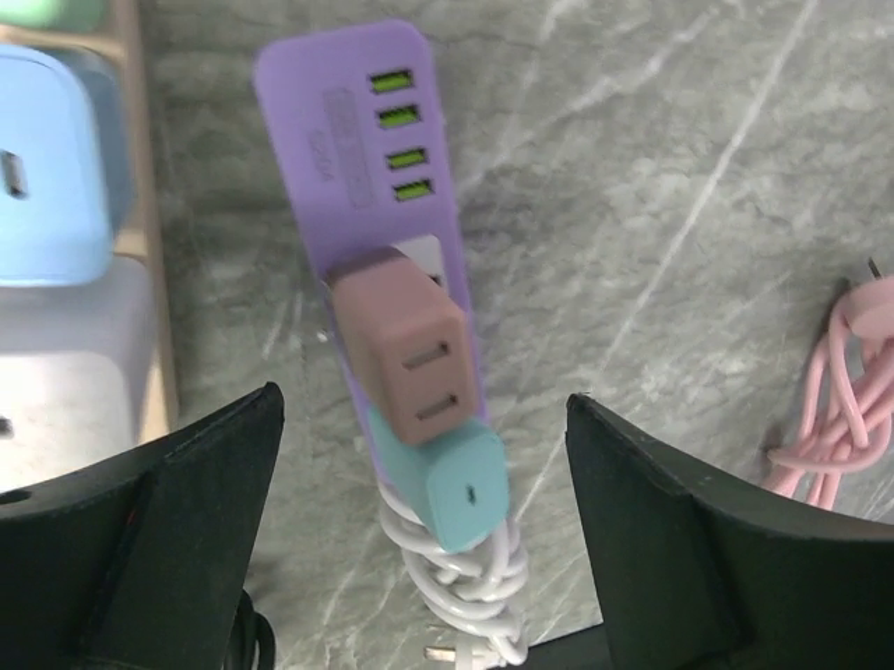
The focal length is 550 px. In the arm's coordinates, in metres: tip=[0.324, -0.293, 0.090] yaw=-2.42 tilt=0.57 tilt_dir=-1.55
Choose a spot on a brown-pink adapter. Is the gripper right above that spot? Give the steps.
Brown-pink adapter: pixel (407, 344)
Going straight down, the gripper lands at: (423, 403)
Offset right in the picture: about -0.006 m
Offset up in the picture: about 0.022 m
Picture right, in the arm's axes = (cos(yaw), sin(yaw)) = (cos(-2.42), sin(-2.42)) = (-0.751, -0.661)
Picture up, in the arm's axes = (-sin(yaw), cos(yaw)) = (0.661, -0.751)
Move = offset right * picture right + offset up * picture up = -0.006 * (-0.751, -0.661) + 0.022 * (0.661, -0.751) = (0.019, -0.013) m
Goal = tip + move = (0.324, -0.293) + (0.019, -0.013) = (0.343, -0.306) m
Length of the move = sqrt(0.019^2 + (-0.013)^2) = 0.023 m
Lined up (within 0.02 m)? 0.023 >= 0.02, so no
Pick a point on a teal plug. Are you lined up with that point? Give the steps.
Teal plug: pixel (463, 483)
Going straight down, the gripper lands at: (423, 403)
Offset right in the picture: about 0.011 m
Offset up in the picture: about -0.030 m
Picture right, in the arm's axes = (cos(yaw), sin(yaw)) = (cos(-2.42), sin(-2.42)) = (-0.751, -0.661)
Picture up, in the arm's axes = (-sin(yaw), cos(yaw)) = (0.661, -0.751)
Move = offset right * picture right + offset up * picture up = 0.011 * (-0.751, -0.661) + (-0.030) * (0.661, -0.751) = (-0.028, 0.015) m
Goal = tip + move = (0.324, -0.293) + (-0.028, 0.015) = (0.296, -0.278) m
Length of the move = sqrt((-0.028)^2 + 0.015^2) = 0.032 m
Lined up (within 0.02 m)? 0.032 >= 0.02, so no
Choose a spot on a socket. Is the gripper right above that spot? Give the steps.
Socket: pixel (361, 123)
Going straight down, the gripper lands at: (423, 403)
Offset right in the picture: about -0.002 m
Offset up in the picture: about 0.069 m
Picture right, in the arm's axes = (cos(yaw), sin(yaw)) = (cos(-2.42), sin(-2.42)) = (-0.751, -0.661)
Picture up, in the arm's axes = (-sin(yaw), cos(yaw)) = (0.661, -0.751)
Move = offset right * picture right + offset up * picture up = -0.002 * (-0.751, -0.661) + 0.069 * (0.661, -0.751) = (0.047, -0.050) m
Goal = tip + move = (0.324, -0.293) + (0.047, -0.050) = (0.371, -0.343) m
Length of the move = sqrt(0.047^2 + (-0.050)^2) = 0.069 m
Lined up (within 0.02 m)? 0.069 >= 0.02, so no
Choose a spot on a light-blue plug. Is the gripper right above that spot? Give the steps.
Light-blue plug: pixel (49, 161)
Going straight down, the gripper lands at: (423, 403)
Offset right in the picture: about -0.070 m
Offset up in the picture: about 0.067 m
Picture right, in the arm's axes = (cos(yaw), sin(yaw)) = (cos(-2.42), sin(-2.42)) = (-0.751, -0.661)
Picture up, in the arm's axes = (-sin(yaw), cos(yaw)) = (0.661, -0.751)
Move = offset right * picture right + offset up * picture up = -0.070 * (-0.751, -0.661) + 0.067 * (0.661, -0.751) = (0.097, -0.004) m
Goal = tip + move = (0.324, -0.293) + (0.097, -0.004) = (0.421, -0.297) m
Length of the move = sqrt(0.097^2 + (-0.004)^2) = 0.097 m
Lined up (within 0.02 m)? 0.097 >= 0.02, so no
